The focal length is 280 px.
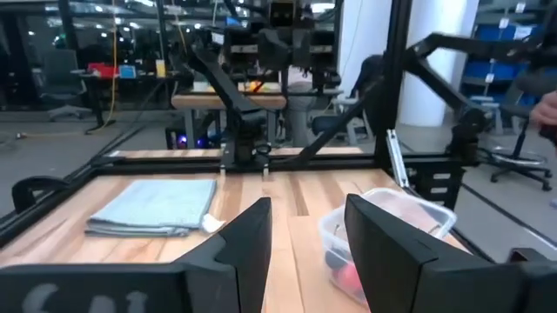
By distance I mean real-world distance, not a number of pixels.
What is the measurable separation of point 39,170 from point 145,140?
1.019 meters

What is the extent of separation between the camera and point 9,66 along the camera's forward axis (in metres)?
3.955

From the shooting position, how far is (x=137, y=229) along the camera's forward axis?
1.546 feet

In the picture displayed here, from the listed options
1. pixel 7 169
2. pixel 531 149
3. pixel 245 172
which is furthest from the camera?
pixel 531 149

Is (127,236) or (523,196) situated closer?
(127,236)

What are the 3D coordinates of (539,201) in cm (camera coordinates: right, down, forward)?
(229.5, 37.4, 248.2)

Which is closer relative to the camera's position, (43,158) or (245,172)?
(245,172)

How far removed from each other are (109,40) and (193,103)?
2.993m

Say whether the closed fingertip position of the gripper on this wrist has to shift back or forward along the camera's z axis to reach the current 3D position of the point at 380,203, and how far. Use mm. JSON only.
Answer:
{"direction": "forward", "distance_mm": 337}

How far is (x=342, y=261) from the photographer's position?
1.104 ft

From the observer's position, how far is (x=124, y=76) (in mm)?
3591

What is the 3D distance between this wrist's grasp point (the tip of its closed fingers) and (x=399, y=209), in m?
0.375

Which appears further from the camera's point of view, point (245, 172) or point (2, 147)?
point (2, 147)

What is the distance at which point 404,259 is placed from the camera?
0.064 metres

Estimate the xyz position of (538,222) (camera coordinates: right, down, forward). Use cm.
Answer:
(199.9, 49.0, 216.9)

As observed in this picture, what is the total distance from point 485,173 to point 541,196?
1.841 ft

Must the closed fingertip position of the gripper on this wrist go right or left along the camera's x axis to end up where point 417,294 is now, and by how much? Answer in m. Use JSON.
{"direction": "right", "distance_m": 0.019}

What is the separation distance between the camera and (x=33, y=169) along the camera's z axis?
2.600m

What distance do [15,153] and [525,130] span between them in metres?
5.514

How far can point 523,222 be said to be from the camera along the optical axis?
2167mm

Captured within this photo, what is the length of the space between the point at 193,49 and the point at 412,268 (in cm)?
78.9

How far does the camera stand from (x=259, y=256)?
0.260 ft

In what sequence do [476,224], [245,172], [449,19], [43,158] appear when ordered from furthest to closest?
[449,19]
[43,158]
[476,224]
[245,172]

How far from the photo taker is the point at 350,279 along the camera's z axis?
1.104 feet

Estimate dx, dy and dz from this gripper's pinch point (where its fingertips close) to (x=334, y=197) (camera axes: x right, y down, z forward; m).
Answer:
(0.103, 0.063, 0.492)

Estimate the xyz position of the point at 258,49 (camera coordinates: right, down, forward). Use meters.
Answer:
(-0.036, -0.175, 0.445)

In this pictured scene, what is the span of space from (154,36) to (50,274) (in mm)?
4648
